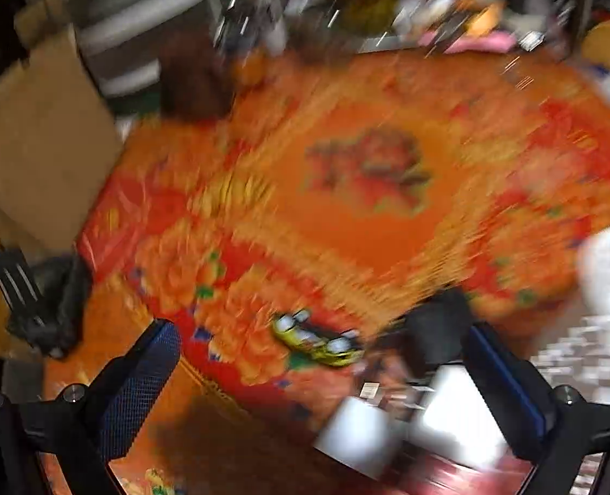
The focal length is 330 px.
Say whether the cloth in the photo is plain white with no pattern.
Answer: No, it's patterned
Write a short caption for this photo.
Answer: Gripper over a cluttered, floral-covered table
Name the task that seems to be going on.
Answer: Picking up a small toy car
How far back from the lens is the spot at pixel <530, 190>? Use a full sentence.
Answer: Looking through the camera, the spot at pixel <530, 190> is about 27.9 cm away.
